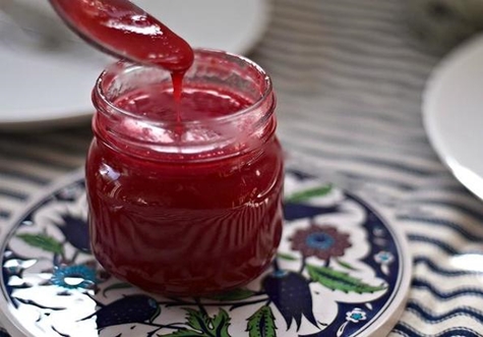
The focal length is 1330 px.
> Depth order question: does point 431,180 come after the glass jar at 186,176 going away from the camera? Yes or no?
yes
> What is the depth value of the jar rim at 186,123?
46.5 centimeters
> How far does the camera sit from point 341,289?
50.4 centimeters
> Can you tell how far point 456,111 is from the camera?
61.1 centimeters
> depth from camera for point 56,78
63.4 centimeters
